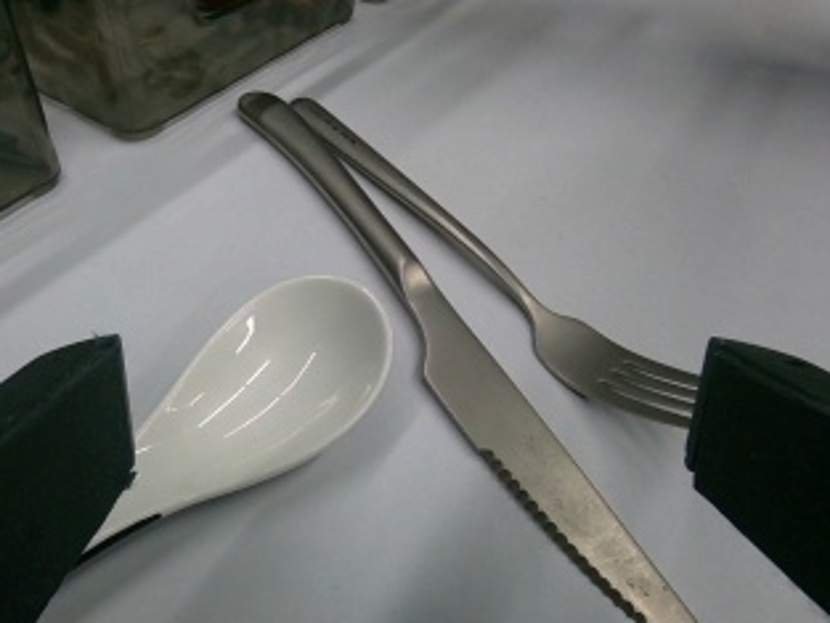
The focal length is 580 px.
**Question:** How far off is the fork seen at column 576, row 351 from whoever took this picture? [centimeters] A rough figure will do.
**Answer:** 16 centimeters from the camera.

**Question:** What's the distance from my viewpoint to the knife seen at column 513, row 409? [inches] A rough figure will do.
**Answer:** Approximately 6 inches.

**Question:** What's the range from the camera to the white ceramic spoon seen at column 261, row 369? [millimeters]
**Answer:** About 138 millimeters.

